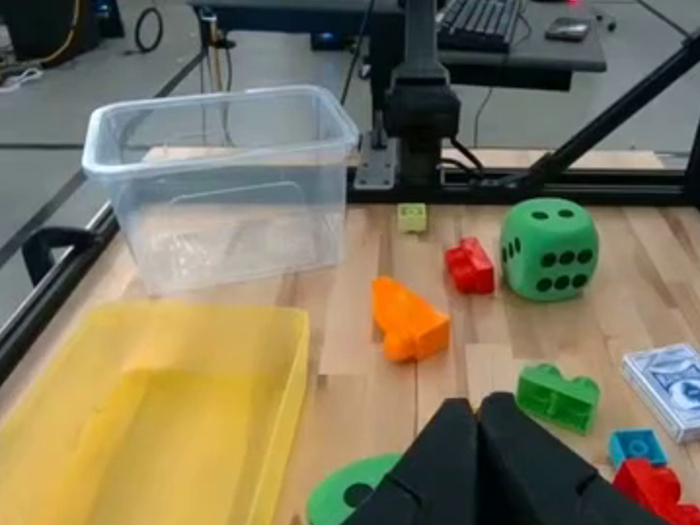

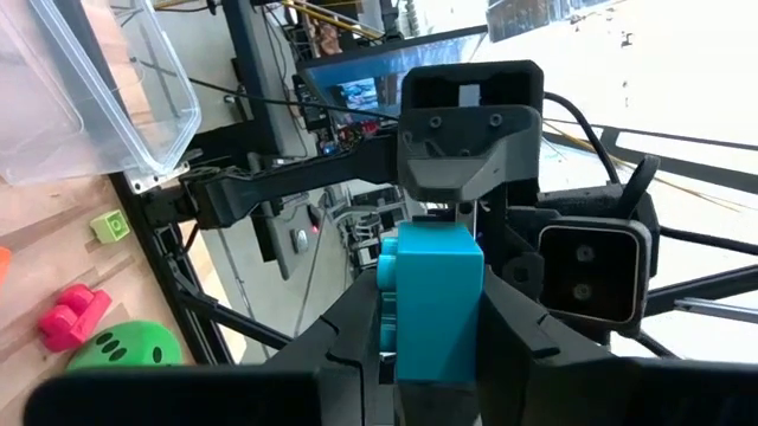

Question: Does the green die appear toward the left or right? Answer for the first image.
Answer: right

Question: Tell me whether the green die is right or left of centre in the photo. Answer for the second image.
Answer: left

